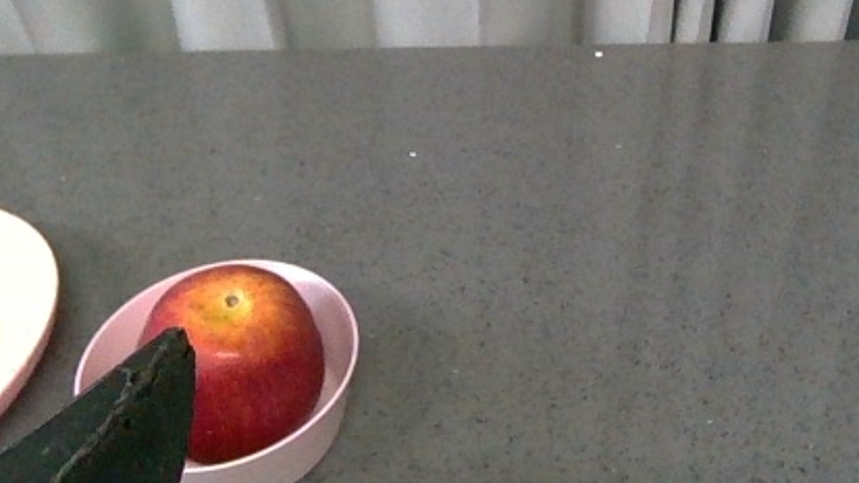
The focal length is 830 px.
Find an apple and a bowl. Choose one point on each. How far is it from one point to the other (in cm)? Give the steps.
Apple: at (248, 323), depth ~ 33.6 cm
Bowl: at (256, 477), depth ~ 33.3 cm
Difference across the image ~ 6.2 cm
Depth difference = 33.6 - 33.3 = 0.3 cm
Straight-line distance = sqrt(difference across the image**2 + depth difference**2) = sqrt(6.2**2 + 0.3**2) = 6.2 cm
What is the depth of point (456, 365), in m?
0.41
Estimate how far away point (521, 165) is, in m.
0.56
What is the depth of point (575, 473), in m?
0.35
